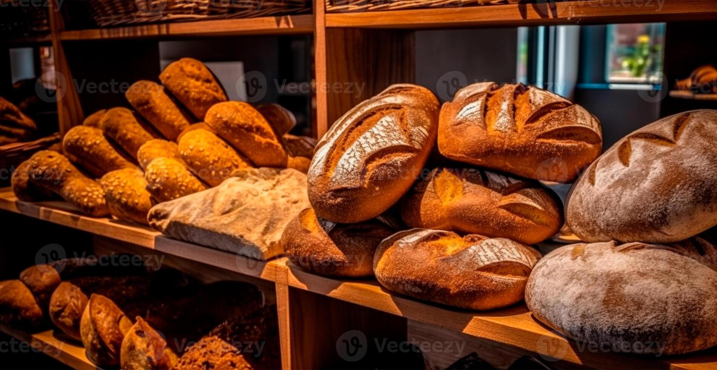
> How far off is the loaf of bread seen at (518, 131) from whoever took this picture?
Roughly 1.64 metres
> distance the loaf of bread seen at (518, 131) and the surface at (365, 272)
Roughly 0.37 metres
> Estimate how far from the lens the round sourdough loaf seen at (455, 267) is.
Roughly 1.60 metres
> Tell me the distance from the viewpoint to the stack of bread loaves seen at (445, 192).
Roughly 1.71 metres
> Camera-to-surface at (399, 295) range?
Roughly 1.70 metres
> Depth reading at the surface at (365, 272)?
Roughly 1.78 metres
